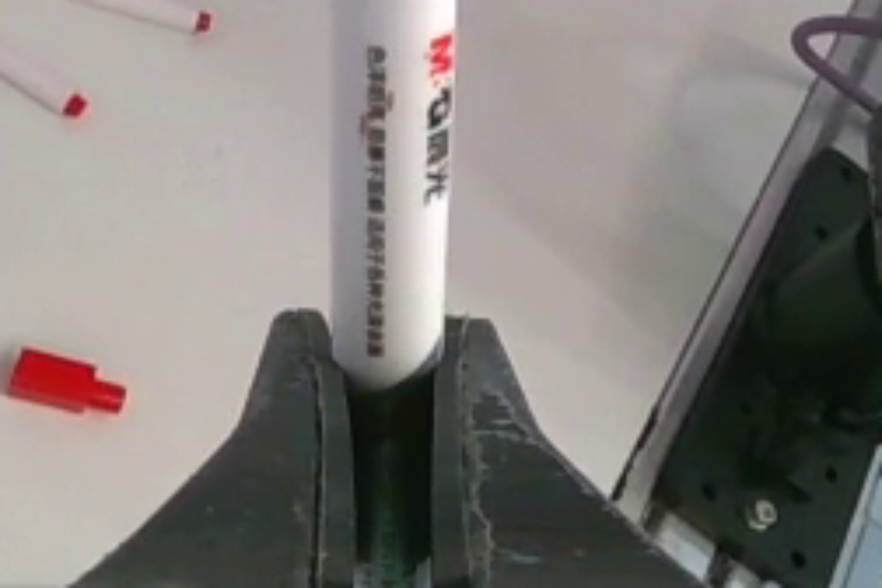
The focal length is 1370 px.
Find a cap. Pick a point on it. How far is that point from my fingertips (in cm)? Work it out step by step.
Where the fingertips would meet: pixel (389, 351), depth ≈ 14.9 cm
Cap: pixel (43, 379), depth ≈ 40.4 cm
Ahead = object depth - fingertip depth = 40.4 - 14.9 = 25.5 cm
Right of the fingertips ≈ -10.6 cm
Down from the fingertips ≈ 4.0 cm
Distance = √(ahead² + right² + down²) = √(25.5² + (-10.6)² + 4.0²) = 27.9 cm
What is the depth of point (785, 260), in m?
0.551
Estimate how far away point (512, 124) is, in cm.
54.3
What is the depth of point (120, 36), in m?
0.489
